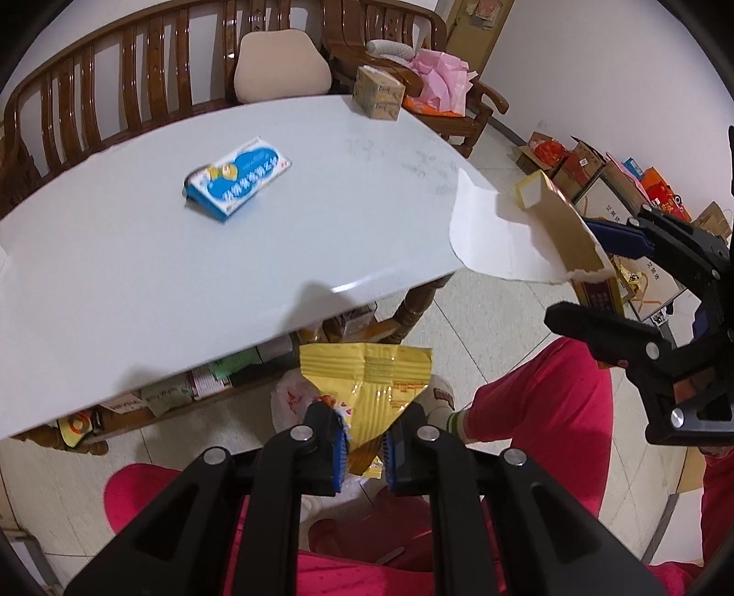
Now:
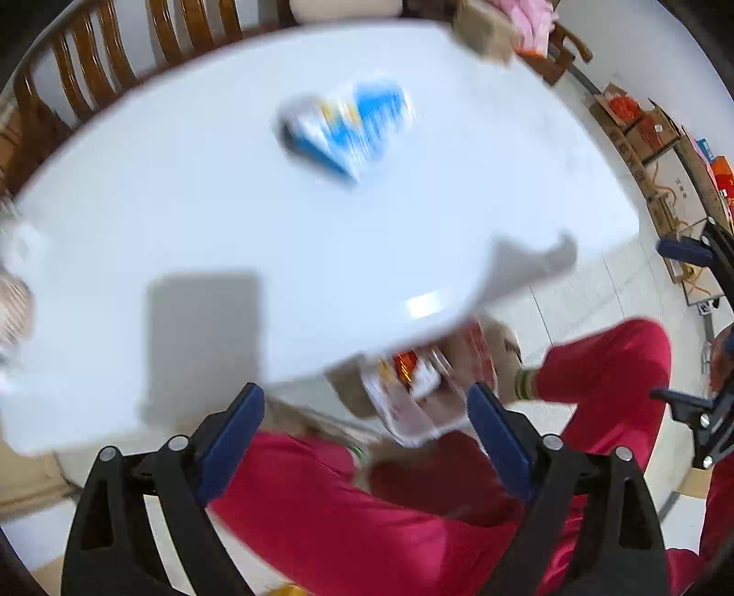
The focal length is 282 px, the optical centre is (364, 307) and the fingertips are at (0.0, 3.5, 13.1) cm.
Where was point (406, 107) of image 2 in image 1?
[280, 163]
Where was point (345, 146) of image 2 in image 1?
[223, 195]
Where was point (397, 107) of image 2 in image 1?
[272, 163]
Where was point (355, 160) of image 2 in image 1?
[230, 204]
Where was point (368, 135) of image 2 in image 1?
[243, 186]
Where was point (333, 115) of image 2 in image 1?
[217, 172]
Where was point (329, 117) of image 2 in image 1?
[213, 175]
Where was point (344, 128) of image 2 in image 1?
[223, 182]
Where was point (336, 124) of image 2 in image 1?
[218, 180]
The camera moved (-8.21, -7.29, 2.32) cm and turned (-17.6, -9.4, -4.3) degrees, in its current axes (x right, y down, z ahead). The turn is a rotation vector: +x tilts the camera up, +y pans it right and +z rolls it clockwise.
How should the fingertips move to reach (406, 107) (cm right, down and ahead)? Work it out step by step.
In image 1: (280, 163)
Lens distortion: too large to triangulate
Depth by eye: about 21.5 cm
Right of the camera: about 4.0 cm
Down from the camera: about -18.9 cm
From the fingertips = (right, down, depth) - fingertips = (4.0, -18.9, 21.5) - (0.0, 3.5, 13.1) = (4.0, -22.4, 8.4) cm
Is that point where the fingertips would close? no
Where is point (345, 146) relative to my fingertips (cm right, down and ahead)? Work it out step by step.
In image 1: (223, 195)
Lens distortion: too large to triangulate
Depth by eye: about 19.6 cm
Right of the camera: about -1.5 cm
Down from the camera: about -12.7 cm
From the fingertips = (right, down, depth) - fingertips = (-1.5, -12.7, 19.6) - (0.0, 3.5, 13.1) = (-1.5, -16.2, 6.5) cm
Is that point where the fingertips would close? no
